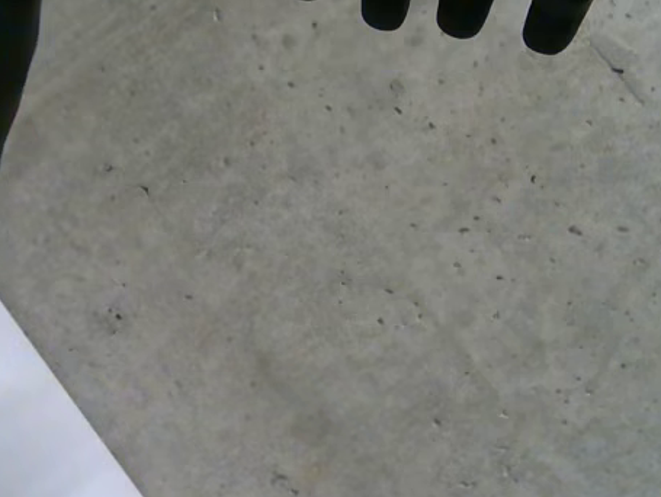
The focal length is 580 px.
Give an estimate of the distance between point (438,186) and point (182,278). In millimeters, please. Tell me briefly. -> approx 242mm
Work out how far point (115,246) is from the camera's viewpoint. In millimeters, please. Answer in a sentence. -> I'd say 507mm.
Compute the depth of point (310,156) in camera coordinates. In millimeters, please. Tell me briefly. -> 511mm.
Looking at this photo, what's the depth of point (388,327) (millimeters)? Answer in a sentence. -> That's 512mm.
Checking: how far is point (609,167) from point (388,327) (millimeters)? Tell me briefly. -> Close to 239mm.
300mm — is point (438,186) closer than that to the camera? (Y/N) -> N
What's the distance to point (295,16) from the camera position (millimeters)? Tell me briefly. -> About 512mm.
